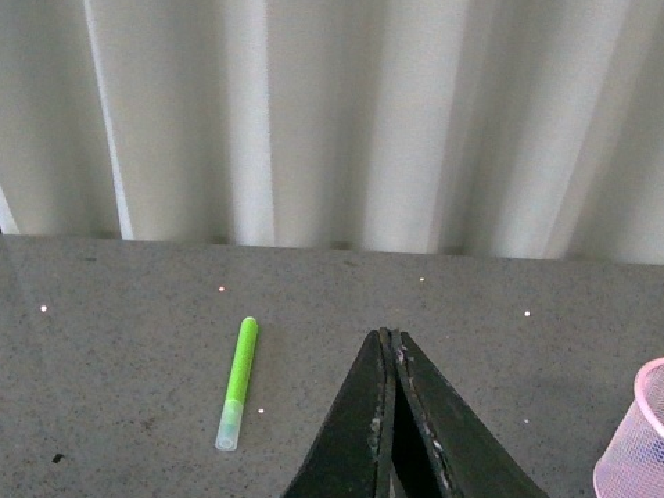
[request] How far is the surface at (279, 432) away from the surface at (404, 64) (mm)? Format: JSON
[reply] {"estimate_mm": 344}
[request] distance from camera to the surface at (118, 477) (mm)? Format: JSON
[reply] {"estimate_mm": 381}
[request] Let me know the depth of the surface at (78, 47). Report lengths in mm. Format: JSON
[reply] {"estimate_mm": 531}
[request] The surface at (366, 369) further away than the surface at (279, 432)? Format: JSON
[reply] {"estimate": false}
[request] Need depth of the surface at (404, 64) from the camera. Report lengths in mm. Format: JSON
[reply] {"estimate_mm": 517}
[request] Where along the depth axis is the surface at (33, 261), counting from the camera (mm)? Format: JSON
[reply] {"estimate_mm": 586}
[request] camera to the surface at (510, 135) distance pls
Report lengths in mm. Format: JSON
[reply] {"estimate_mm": 589}
